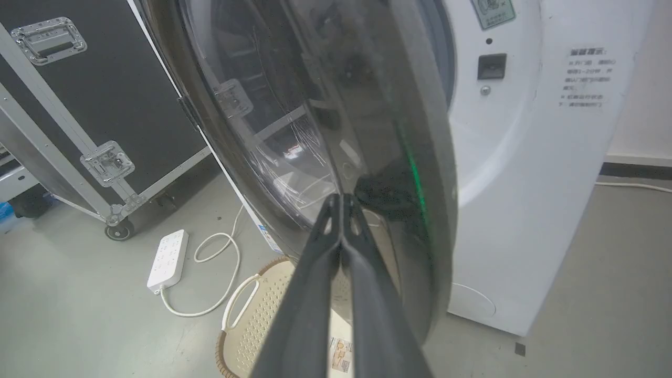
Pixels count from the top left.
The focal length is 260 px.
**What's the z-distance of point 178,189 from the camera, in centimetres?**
I'd estimate 124.4 centimetres.

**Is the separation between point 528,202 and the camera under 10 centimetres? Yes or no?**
No.

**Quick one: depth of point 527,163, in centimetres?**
Approximately 24.7 centimetres.

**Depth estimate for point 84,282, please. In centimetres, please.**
The depth is 91.4 centimetres.

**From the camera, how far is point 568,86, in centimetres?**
I'd say 19.4 centimetres.

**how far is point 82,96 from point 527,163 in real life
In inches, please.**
That's roughly 45.4 inches.

